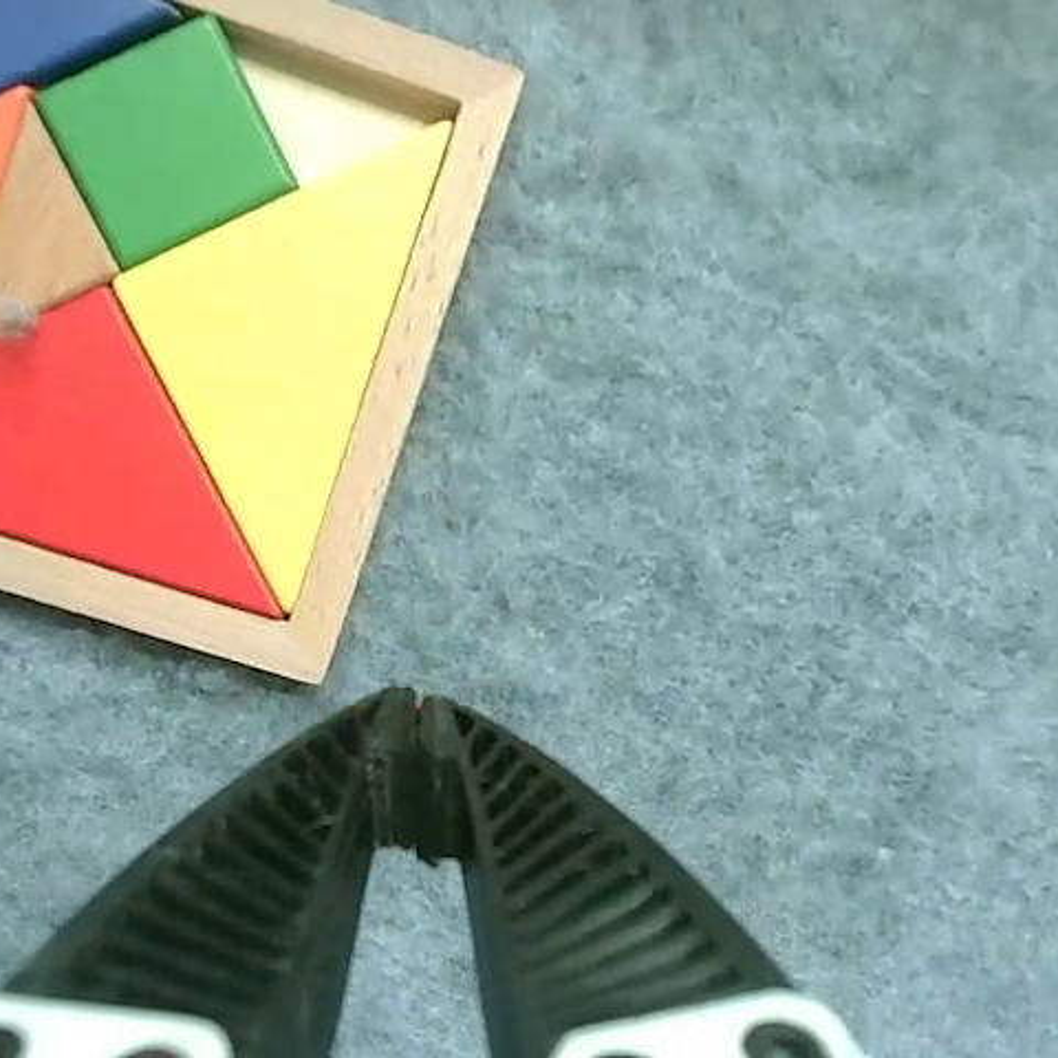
Would the horizontal pixel coordinate of the centre be larger than that of the yellow triangle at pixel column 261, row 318? yes
After a pan to centre the yellow triangle that goes twice as far as needed, on which side of centre does the yellow triangle end up, left or right? right
Using clock directions with 12 straight ahead, is the green square nearer 9 o'clock or 3 o'clock for someone in front of the camera facing it? 3 o'clock
